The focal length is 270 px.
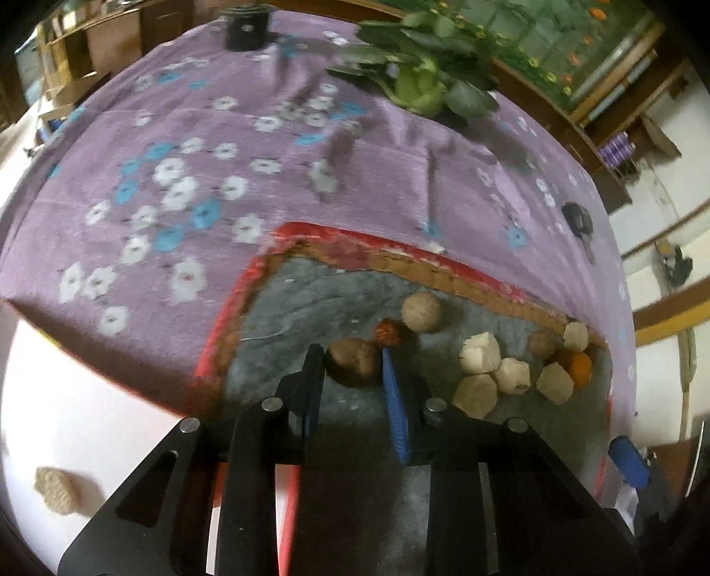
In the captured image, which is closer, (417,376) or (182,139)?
(417,376)

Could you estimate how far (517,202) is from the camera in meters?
0.23

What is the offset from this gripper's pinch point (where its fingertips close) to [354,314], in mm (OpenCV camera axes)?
(2, -21, 11)

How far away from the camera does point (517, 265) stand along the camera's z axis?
20.1 centimetres

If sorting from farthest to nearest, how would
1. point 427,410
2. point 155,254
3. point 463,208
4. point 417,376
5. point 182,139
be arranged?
1. point 463,208
2. point 182,139
3. point 155,254
4. point 417,376
5. point 427,410

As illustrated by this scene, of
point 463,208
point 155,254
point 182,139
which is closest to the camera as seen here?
point 155,254

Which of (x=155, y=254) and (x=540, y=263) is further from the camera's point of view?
(x=540, y=263)

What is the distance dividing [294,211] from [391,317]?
85 millimetres

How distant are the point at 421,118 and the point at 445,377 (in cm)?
23.1

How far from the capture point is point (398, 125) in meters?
0.22

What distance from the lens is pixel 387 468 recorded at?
120 mm

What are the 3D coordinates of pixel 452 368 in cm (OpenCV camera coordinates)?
(6.0, 4.7, 15.0)

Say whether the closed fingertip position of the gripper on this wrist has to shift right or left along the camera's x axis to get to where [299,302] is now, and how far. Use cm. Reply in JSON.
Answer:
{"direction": "left", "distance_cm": 2.5}

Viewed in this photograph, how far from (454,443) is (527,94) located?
53.73 inches

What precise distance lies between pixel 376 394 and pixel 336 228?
9.7 cm

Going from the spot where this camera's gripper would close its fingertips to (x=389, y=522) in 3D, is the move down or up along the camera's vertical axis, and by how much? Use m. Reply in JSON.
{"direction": "down", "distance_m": 0.093}

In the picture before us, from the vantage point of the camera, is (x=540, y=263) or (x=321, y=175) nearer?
(x=321, y=175)

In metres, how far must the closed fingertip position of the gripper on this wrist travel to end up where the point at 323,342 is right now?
0.02

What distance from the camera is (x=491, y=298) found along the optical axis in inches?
6.75

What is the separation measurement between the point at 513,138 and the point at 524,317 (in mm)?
306

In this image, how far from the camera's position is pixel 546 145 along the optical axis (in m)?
0.37

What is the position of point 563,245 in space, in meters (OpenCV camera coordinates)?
(0.256, -0.053, 0.254)

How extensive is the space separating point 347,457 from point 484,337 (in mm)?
103

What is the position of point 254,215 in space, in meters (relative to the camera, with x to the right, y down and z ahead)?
(-0.058, -0.044, 0.153)

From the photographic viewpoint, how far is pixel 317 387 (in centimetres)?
9.6

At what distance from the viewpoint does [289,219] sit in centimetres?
15.7

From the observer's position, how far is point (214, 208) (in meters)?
0.15
